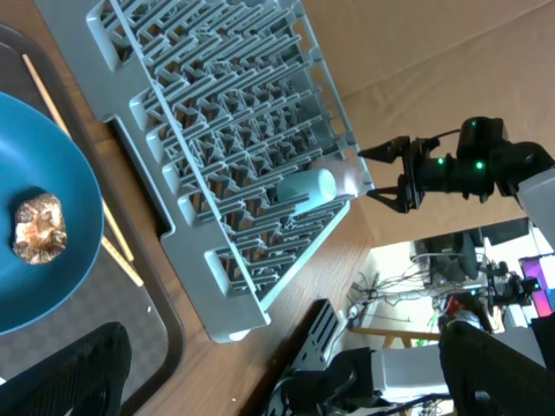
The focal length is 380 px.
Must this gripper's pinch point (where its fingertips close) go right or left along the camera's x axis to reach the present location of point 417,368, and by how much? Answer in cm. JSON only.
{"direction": "right", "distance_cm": 17.4}

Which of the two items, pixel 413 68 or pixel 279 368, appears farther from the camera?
pixel 413 68

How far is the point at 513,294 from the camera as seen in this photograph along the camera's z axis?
6.562 feet

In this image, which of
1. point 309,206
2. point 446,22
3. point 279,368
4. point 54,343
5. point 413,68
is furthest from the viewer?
point 413,68

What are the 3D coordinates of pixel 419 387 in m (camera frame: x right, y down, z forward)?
(0.172, 0.219, 0.449)

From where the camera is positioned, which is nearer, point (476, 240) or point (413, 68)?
point (413, 68)

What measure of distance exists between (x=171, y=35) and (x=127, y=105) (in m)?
0.200

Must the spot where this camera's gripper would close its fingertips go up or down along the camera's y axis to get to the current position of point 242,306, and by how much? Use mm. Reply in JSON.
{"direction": "down", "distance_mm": 85}

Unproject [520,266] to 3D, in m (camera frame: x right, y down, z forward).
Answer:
(1.533, 0.368, 2.309)

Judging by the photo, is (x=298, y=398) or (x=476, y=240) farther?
(x=476, y=240)

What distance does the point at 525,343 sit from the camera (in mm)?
389

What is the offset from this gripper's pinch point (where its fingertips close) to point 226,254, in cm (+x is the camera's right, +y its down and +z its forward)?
(-6.2, 2.1, 34.8)

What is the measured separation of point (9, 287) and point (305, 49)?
709mm

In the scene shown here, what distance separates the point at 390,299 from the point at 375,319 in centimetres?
32.1

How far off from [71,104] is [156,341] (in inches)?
11.06

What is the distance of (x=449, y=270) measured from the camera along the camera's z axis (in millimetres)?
3175

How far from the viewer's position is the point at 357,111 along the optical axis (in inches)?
35.75

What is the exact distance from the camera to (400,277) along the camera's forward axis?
10.847ft

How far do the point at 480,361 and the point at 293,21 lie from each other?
79.7cm

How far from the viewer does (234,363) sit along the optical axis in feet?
1.702

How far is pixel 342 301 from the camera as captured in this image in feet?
2.653

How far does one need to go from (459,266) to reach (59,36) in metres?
3.303

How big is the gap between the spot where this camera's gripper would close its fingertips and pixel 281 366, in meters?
0.544

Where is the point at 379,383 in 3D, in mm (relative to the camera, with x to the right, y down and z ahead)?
(131, 225, 475)

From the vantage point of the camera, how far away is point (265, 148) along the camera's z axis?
67.3cm

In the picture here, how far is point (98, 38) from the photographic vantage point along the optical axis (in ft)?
1.314

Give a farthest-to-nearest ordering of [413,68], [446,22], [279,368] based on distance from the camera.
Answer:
[413,68] → [446,22] → [279,368]
